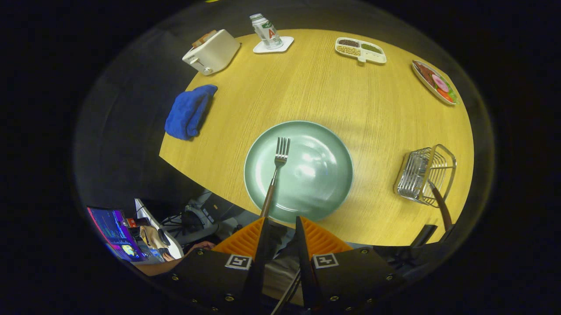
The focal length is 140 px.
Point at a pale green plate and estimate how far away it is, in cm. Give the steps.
Pixel: (324, 144)
Edges: (243, 175), (353, 167)
Size in the image = sqrt((353 - 243)^2 + (175 - 167)^2) = 110 px
Real size: about 21.1 cm
Depth = focal length * real size / size in the image = 140 * 21.1 / 110 = 26.9 cm
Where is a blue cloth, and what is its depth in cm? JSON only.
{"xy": [189, 111], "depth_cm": 30.3}
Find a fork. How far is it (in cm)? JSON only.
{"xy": [276, 170], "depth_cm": 28.0}
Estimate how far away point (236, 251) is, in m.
0.079
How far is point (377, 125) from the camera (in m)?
0.247
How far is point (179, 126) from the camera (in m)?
0.308
